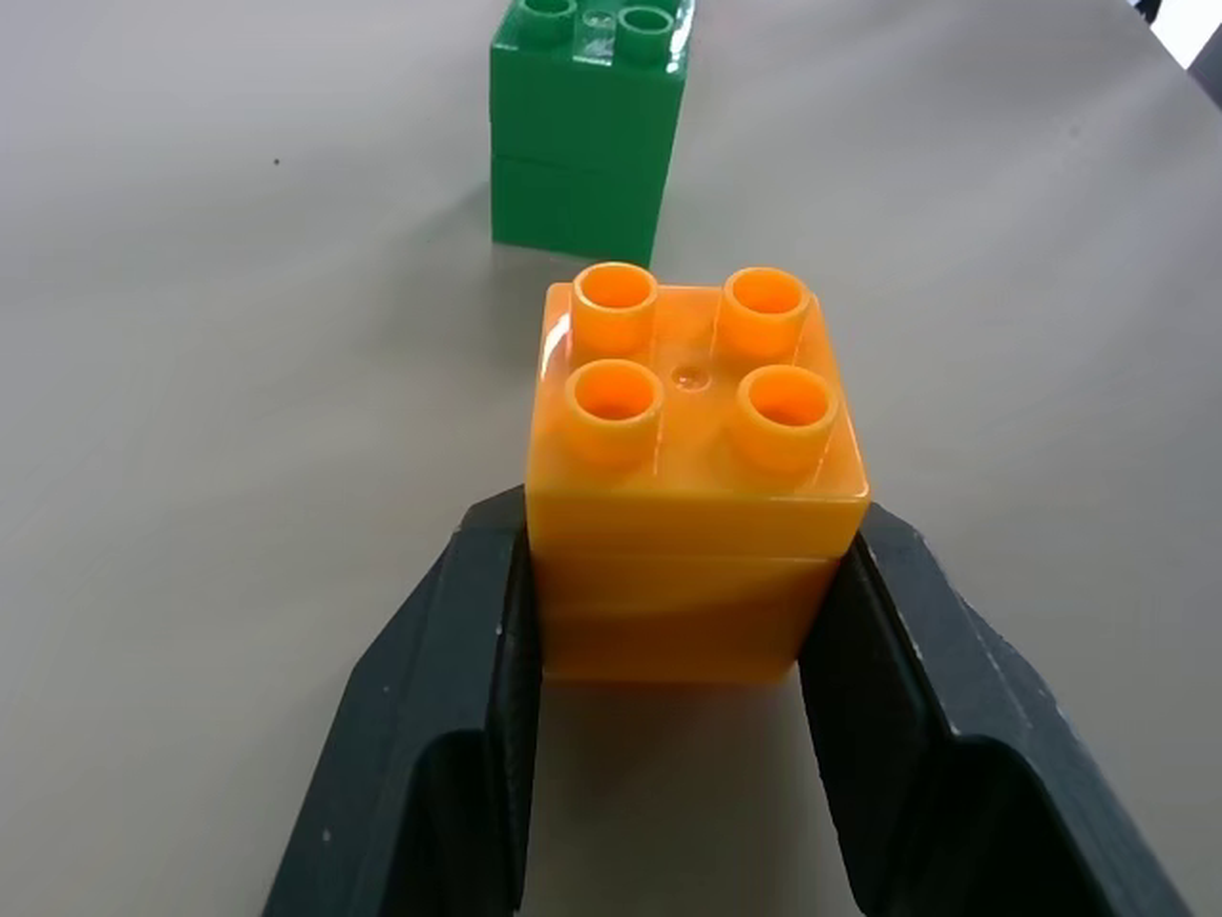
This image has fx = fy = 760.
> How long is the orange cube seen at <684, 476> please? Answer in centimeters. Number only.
4.6
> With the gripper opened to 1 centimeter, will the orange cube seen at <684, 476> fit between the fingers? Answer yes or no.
no
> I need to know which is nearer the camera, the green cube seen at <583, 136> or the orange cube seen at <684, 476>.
orange cube
